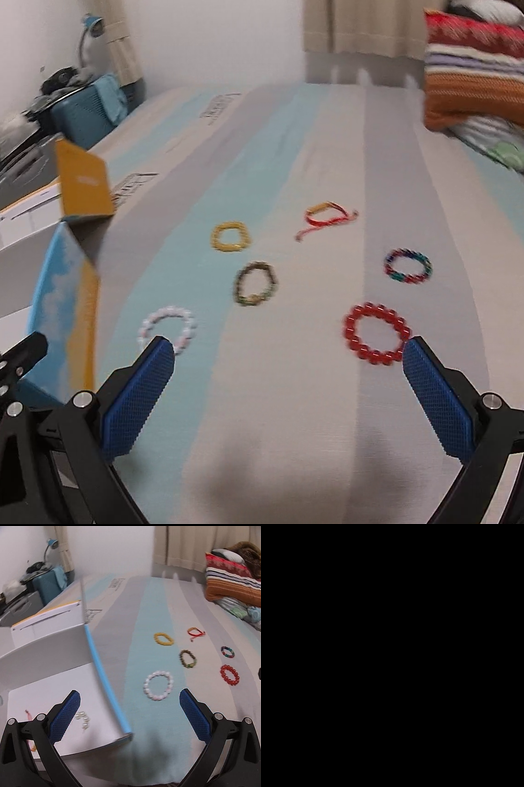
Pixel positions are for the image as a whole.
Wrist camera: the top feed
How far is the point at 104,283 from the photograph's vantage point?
1.276 ft

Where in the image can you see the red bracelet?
(376,332)

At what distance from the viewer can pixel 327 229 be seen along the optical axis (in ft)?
1.345

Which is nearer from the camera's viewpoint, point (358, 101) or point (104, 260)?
point (104, 260)

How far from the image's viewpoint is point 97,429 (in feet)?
0.195

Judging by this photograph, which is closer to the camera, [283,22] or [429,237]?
[429,237]

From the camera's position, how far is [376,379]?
0.246 meters

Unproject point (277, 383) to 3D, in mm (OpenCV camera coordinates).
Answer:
(13, 119, 260)

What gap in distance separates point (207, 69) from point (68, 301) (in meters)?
1.195

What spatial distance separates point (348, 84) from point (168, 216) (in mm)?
920

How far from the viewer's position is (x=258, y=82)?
1.063 m

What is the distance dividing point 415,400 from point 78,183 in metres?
0.528

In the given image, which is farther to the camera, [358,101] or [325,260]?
[358,101]

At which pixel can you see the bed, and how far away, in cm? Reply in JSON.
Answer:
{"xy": [283, 483], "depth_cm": 19.2}

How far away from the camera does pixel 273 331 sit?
30.2 cm

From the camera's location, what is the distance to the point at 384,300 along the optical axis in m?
0.309

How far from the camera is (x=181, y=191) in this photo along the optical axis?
55.3cm

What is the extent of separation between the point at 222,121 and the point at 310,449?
90.1 centimetres

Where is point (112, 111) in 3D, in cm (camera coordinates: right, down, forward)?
(-70.2, -67.5, 104.2)
